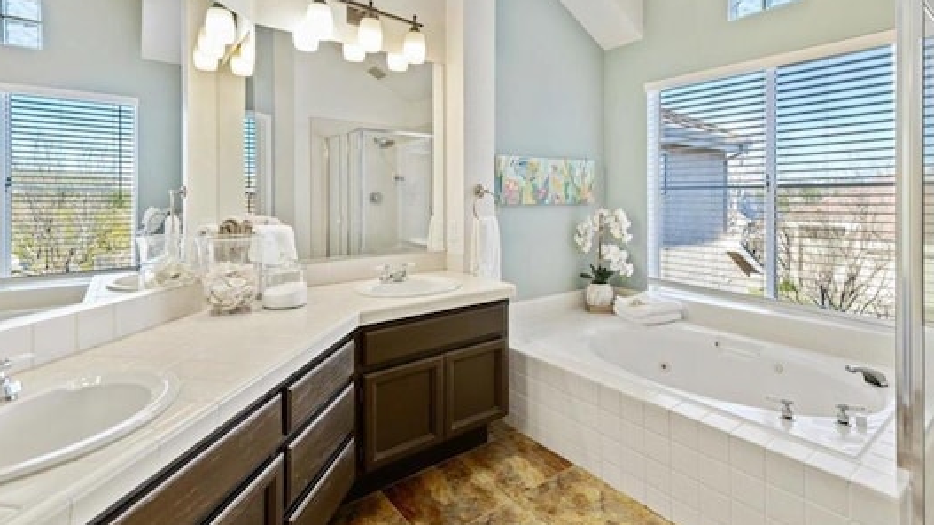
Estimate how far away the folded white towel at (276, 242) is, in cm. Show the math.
Endpoints: (250, 248), (296, 248)
Physical size ≈ 20.2 cm
Apparent size = 296 - 250 = 46 px
Focal length ≈ 470 px
Depth = focal length × physical size / apparent size = 470 × 20.2 / 46 = 206.4 cm
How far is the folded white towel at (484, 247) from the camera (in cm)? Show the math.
Endpoints: (485, 215), (486, 280)
Physical size ≈ 38.4 cm
Apparent size = √((486 - 485)² + (280 - 215)²) = 65 px
Depth = focal length × physical size / apparent size = 470 × 38.4 / 65 = 277.7 cm
